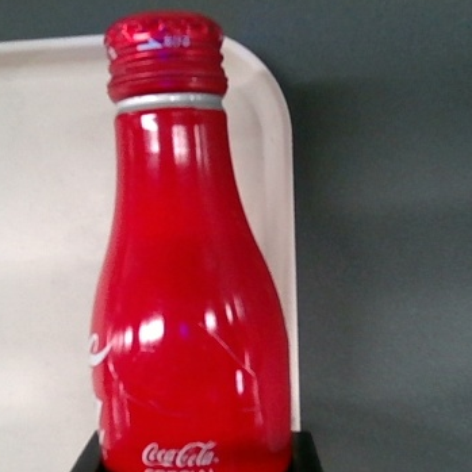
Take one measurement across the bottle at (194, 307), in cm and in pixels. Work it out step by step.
Real size: about 4.5 cm
Endpoints: (95, 307), (280, 307)
Apparent size = 280 - 95 = 185 px
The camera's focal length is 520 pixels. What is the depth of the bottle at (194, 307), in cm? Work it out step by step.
Distance from the camera = focal length * real size / apparent size = 520 * 4.5 / 185 = 12.6 cm
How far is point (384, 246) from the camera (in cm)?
18.9
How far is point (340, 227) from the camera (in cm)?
18.9
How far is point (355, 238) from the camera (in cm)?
18.9
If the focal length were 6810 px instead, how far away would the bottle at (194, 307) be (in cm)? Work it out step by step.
Distance from the camera = focal length * real size / apparent size = 6810 * 4.5 / 185 = 165.6 cm
